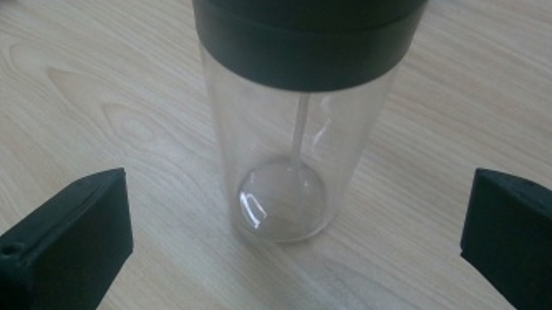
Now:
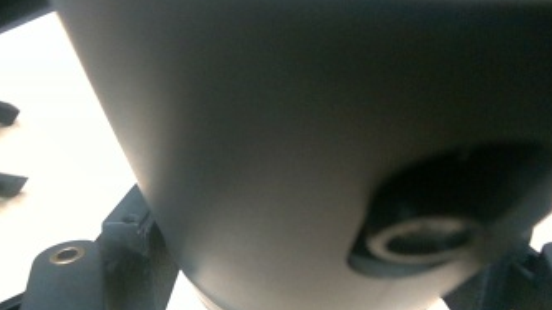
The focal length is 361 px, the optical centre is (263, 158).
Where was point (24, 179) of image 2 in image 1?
out of view
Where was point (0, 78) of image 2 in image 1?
out of view
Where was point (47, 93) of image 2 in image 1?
out of view
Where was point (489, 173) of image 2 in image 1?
out of view
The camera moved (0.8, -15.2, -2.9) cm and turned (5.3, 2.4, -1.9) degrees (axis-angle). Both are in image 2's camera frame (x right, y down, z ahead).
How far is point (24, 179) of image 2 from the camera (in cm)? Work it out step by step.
Same point in image 1: out of view, so can't triangulate
Depth ≈ 32.4 cm
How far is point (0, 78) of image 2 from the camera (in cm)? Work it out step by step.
Same point in image 1: out of view, so can't triangulate
Depth ≈ 42.7 cm
